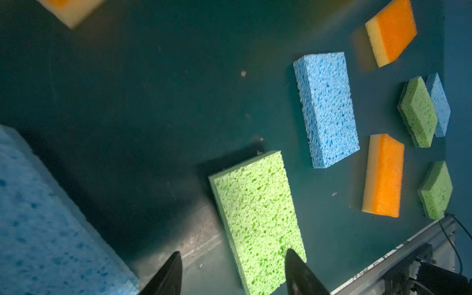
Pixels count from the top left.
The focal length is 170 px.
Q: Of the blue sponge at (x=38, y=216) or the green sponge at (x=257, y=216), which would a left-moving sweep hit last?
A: The blue sponge.
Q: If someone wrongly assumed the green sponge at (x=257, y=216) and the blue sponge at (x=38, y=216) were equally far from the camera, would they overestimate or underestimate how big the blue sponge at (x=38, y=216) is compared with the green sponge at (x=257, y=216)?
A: Overestimate.
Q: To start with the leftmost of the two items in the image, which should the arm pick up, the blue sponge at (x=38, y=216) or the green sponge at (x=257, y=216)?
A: The blue sponge.
